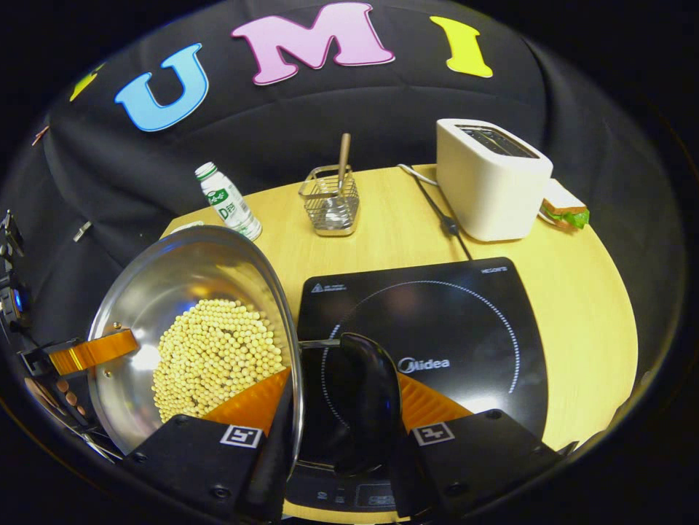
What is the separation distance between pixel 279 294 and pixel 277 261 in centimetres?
30.2

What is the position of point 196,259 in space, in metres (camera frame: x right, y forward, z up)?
(-0.142, 0.184, 0.004)

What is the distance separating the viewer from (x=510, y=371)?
16.7 cm

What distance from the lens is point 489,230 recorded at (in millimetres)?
308

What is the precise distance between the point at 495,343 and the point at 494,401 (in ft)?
0.226

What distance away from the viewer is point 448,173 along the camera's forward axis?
0.371 m

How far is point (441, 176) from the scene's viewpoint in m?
0.415

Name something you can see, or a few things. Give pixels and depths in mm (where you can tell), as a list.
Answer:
- white toaster (489,179): 244 mm
- black induction cooktop (448,314): 227 mm
- sandwich (564,205)
- pot (187,277): 194 mm

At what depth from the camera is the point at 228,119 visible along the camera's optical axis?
474 millimetres

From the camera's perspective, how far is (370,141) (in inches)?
23.32

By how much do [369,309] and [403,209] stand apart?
26.2 cm

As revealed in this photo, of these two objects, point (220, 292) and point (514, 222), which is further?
point (514, 222)

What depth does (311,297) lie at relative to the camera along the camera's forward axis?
0.279 metres

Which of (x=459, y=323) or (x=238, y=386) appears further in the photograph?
(x=459, y=323)

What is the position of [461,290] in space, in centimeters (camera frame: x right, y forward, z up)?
(12.7, 24.3, -3.5)

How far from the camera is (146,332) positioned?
0.176 m

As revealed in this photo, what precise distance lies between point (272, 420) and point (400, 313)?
0.625ft

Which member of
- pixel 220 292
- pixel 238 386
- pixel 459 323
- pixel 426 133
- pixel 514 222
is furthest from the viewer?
pixel 426 133
